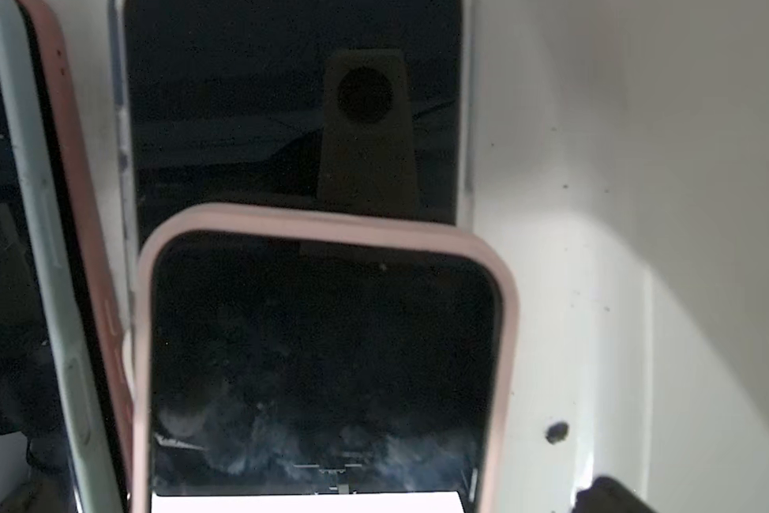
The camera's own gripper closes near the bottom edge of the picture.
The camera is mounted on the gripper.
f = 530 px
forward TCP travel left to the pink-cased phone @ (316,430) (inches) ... 0.6
